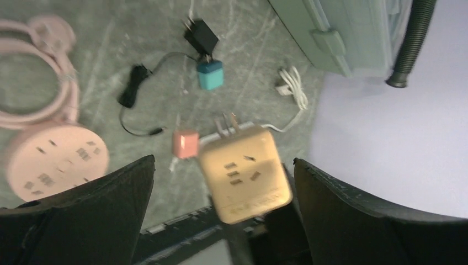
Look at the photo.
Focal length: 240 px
> If you slide a card upward over the picture from the bottom, which of the teal charger or the tan plug adapter disappears later?
the teal charger
> Assuming they are the same real size, which would fill less of this camera's frame, the tan plug adapter or the teal charger?
the teal charger
> After mirroring the image left-to-right, which would appear higher, the tan plug adapter or the teal charger?
the teal charger
